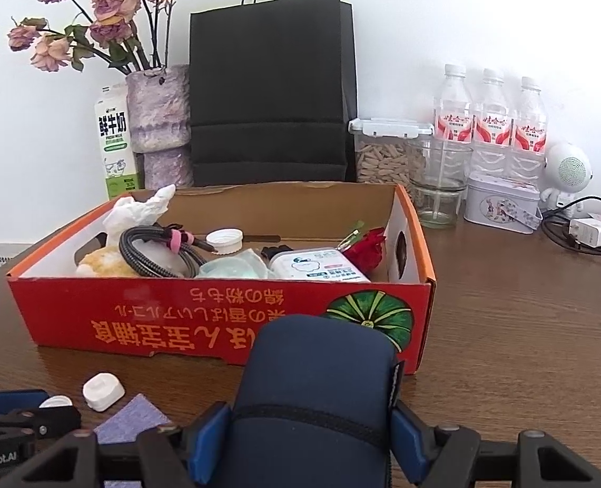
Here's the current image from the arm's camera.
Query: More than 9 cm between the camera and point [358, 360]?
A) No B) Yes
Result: B) Yes
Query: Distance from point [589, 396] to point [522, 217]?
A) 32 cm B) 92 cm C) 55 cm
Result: A) 32 cm
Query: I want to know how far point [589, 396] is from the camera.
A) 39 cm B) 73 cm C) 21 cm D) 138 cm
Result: C) 21 cm
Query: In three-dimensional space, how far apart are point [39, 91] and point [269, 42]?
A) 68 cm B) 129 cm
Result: A) 68 cm
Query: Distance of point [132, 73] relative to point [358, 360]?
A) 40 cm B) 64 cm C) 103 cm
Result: B) 64 cm
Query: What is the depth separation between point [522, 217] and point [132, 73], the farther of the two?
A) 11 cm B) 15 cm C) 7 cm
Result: A) 11 cm
